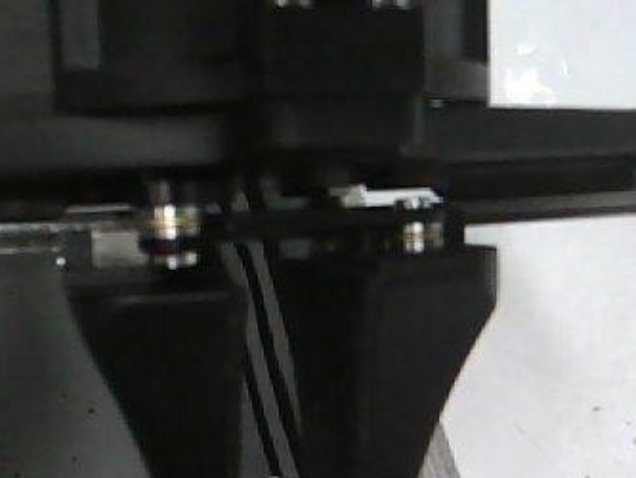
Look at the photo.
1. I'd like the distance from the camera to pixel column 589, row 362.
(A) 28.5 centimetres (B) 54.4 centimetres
A
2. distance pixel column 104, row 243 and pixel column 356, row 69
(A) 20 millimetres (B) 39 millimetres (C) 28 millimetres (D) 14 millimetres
B
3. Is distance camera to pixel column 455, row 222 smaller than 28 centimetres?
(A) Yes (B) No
A
